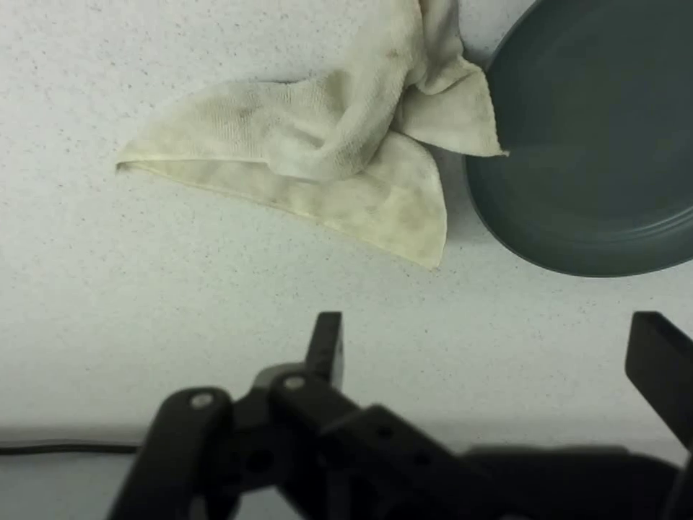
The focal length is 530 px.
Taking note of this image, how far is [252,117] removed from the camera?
394mm

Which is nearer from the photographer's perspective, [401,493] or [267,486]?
[401,493]

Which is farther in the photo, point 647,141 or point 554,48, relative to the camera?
point 647,141

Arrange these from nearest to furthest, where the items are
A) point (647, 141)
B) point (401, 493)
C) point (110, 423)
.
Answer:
point (401, 493) → point (647, 141) → point (110, 423)

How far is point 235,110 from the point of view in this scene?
394 mm

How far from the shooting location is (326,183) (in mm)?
425

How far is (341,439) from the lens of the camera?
9.1cm

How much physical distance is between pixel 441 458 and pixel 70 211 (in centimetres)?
46.9

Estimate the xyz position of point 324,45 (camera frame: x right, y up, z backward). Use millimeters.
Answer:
(-15, 147, -367)

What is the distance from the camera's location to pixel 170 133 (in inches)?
16.24

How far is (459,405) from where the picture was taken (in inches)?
23.90

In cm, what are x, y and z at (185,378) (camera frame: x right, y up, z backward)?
(-18.1, -13.4, -61.4)

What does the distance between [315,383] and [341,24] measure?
0.303m

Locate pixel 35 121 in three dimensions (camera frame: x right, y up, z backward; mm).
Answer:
(-236, 106, -421)

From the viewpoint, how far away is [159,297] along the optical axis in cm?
53.5

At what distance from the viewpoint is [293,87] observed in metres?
0.382

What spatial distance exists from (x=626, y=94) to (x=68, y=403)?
67.4 centimetres

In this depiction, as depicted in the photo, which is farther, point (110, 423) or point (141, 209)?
point (110, 423)

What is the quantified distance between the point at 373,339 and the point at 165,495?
47.0 centimetres

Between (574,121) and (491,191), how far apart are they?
7.7 centimetres

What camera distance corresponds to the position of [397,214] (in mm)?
441

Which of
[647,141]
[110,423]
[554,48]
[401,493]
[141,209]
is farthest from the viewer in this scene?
[110,423]

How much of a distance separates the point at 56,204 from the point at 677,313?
0.573m
